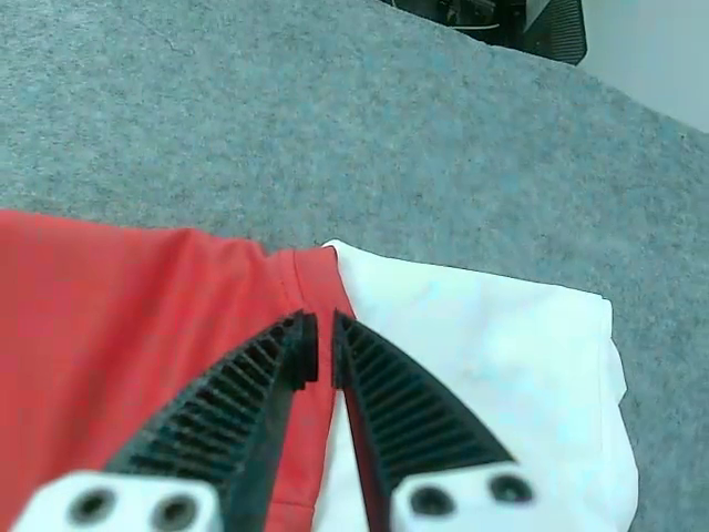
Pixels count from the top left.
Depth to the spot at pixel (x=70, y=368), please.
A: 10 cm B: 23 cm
B
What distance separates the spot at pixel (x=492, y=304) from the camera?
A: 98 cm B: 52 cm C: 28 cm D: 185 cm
C
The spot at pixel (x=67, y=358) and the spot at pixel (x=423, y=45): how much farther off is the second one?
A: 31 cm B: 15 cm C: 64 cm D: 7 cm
B
